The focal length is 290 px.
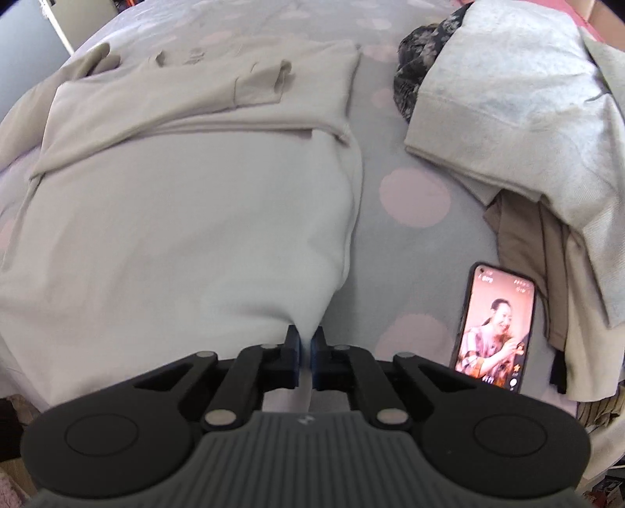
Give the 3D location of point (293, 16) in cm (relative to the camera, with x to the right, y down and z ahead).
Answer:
(-3.5, -53.8, 46.8)

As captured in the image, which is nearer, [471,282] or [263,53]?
[471,282]

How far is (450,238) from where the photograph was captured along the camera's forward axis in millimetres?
247

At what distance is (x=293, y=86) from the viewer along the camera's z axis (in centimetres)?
34.5

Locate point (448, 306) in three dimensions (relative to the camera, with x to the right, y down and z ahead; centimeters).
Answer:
(11.7, 3.8, 22.4)

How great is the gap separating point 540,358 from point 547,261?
3.61 inches

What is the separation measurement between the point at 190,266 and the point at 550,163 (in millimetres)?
332

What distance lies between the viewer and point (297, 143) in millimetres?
300

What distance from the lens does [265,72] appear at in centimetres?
31.9

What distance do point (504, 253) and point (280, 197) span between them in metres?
0.221

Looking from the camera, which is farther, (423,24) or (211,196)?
(423,24)

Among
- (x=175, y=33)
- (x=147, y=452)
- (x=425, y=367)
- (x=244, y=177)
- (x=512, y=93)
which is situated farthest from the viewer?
(x=175, y=33)

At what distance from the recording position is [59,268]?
26.0cm

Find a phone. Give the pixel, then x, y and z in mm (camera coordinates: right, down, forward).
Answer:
(494, 332), at (155, 59, 203)

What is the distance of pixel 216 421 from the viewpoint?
54 mm

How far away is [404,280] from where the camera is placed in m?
0.236

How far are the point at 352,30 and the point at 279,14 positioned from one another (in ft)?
0.664

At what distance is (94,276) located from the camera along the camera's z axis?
253 mm
